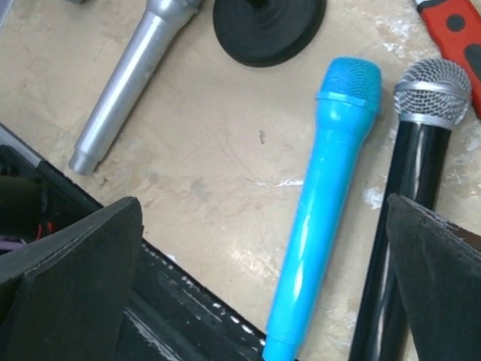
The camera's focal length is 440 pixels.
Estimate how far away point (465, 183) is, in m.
0.309
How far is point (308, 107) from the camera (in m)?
0.371
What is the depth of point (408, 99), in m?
0.292
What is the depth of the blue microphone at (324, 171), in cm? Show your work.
Physical size ≈ 23.3 cm
Edges: (264, 360), (361, 59)
Size in the image = √((361 - 264)² + (360 - 59)²) = 316 px
Depth = focal length · physical size / size in the image = 440 · 23.3 / 316 = 32.4 cm
